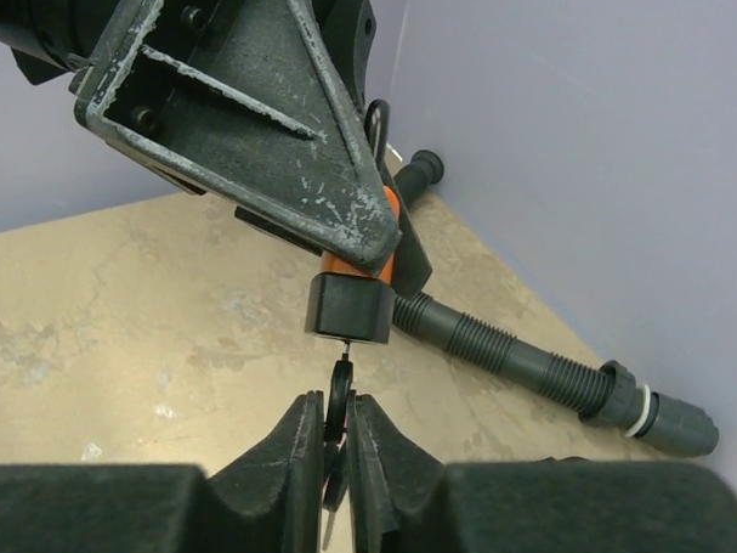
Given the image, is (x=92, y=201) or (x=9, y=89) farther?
(x=92, y=201)

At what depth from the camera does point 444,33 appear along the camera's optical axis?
70.8cm

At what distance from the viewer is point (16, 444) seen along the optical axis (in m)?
0.448

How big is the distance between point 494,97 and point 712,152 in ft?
0.879

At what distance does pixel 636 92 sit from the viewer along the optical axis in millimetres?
510

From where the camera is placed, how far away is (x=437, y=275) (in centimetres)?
67.4

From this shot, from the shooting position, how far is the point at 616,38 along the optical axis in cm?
51.4

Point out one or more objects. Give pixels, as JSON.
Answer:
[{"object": "key", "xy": [340, 407]}]

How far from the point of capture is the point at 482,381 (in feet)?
1.858

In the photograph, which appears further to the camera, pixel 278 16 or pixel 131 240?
pixel 131 240

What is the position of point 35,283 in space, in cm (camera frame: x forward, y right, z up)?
(57.7, -37.8, -0.8)

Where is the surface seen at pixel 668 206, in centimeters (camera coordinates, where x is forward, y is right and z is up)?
(51.0, 28.3, 6.6)

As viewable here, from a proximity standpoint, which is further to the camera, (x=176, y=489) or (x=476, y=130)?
(x=476, y=130)

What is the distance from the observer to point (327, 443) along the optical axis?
0.131 meters

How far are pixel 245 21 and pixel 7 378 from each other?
50.2 cm

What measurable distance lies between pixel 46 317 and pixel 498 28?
1.993ft

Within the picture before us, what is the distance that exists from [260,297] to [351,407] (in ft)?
1.629

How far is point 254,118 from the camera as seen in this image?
0.137 meters
